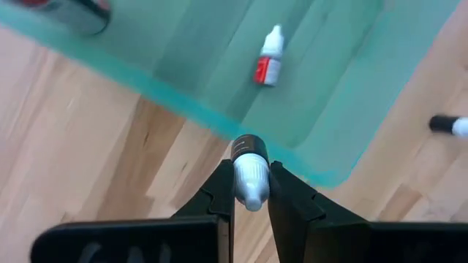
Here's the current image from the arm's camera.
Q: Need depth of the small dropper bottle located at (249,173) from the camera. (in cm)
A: 9.2 cm
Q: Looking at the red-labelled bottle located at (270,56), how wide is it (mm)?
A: 17 mm
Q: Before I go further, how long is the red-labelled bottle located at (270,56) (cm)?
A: 4.9 cm
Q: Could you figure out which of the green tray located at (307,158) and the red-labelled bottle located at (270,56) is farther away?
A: The green tray
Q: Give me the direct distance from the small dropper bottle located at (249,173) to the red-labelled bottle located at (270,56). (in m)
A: 0.123 m
